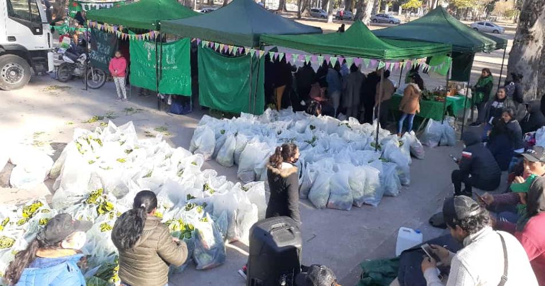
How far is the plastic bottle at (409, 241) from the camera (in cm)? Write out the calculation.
Edges: (400, 227), (400, 254)
Actual size ≈ 29.9 cm
Size in pixels = 254 − 227 = 27 px
Focal length ≈ 470 px
Depth = focal length × actual size / size in pixels = 470 × 29.9 / 27 = 520.5 cm
